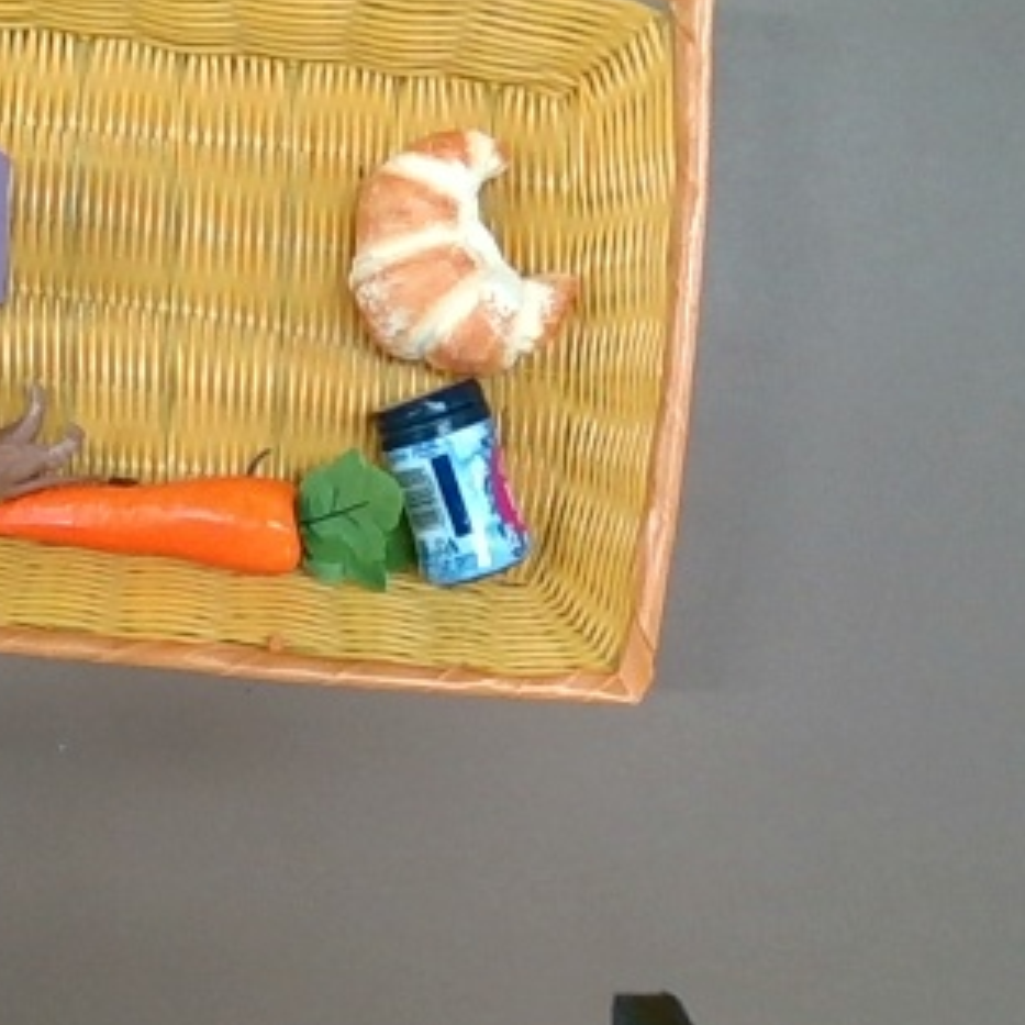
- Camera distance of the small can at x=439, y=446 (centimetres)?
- Around 51.8cm
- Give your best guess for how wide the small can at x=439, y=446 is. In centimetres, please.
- Around 4.2cm
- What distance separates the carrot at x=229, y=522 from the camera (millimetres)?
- Around 535mm
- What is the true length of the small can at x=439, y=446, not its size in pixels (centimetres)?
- Around 7.7cm
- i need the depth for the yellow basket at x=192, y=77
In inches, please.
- Around 21.1in
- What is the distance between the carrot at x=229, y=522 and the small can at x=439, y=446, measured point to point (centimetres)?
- Around 9.3cm
